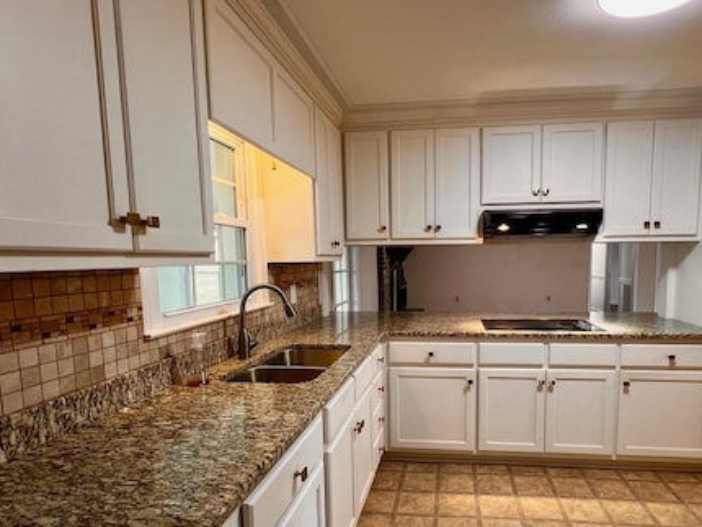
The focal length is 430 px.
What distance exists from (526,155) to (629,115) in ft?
2.20

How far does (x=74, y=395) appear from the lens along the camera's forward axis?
4.15 ft

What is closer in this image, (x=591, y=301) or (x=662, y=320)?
(x=662, y=320)

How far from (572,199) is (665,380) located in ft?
4.15

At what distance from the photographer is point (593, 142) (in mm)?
2650

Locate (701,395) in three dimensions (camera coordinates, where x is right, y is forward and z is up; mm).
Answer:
(2107, 2228, -793)

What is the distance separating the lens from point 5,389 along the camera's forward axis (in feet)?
3.62

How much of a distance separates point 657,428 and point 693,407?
0.24m

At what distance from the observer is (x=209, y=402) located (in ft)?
4.68

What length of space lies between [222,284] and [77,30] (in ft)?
4.52

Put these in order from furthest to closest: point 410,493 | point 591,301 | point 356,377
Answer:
point 591,301, point 410,493, point 356,377

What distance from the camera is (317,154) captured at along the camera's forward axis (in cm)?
253

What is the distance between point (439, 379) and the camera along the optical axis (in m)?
2.62

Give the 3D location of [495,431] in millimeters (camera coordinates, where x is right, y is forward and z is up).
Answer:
(933, 2536, -1080)

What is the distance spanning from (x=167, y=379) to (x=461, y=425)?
5.81 feet

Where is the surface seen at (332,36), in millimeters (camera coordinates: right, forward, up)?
(-60, 2093, 1024)

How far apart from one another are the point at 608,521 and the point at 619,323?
127cm

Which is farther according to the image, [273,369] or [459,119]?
[459,119]

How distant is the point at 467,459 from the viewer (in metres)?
2.64

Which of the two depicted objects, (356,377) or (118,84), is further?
(356,377)

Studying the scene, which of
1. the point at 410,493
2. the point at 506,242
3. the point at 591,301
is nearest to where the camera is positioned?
the point at 410,493

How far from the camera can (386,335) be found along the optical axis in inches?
104

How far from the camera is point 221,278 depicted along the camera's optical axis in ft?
7.25
